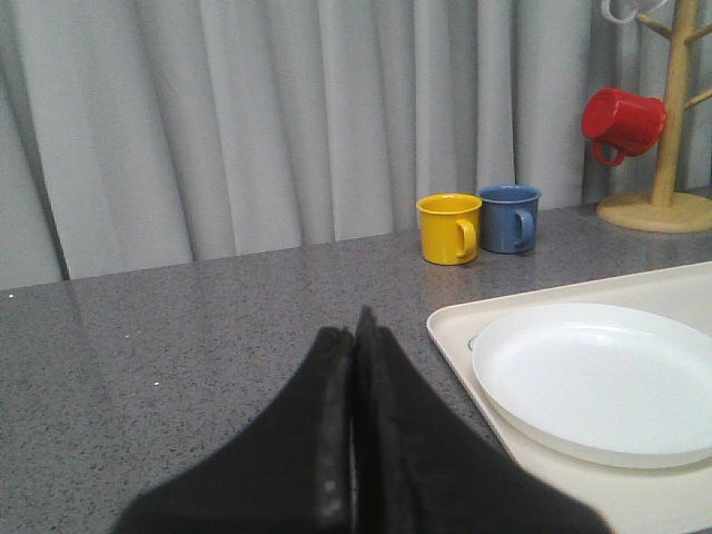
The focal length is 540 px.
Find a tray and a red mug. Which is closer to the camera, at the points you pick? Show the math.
Tray: pixel (651, 501), depth ≈ 31.0 cm
Red mug: pixel (624, 121), depth ≈ 67.3 cm
Depths: 31.0 < 67.3
Answer: tray
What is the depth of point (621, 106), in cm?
67.3
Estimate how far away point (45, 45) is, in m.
0.61
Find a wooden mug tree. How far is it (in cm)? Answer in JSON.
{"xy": [661, 210], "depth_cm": 73.7}
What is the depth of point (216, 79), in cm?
66.1
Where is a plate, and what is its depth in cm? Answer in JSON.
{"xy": [602, 383], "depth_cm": 41.4}
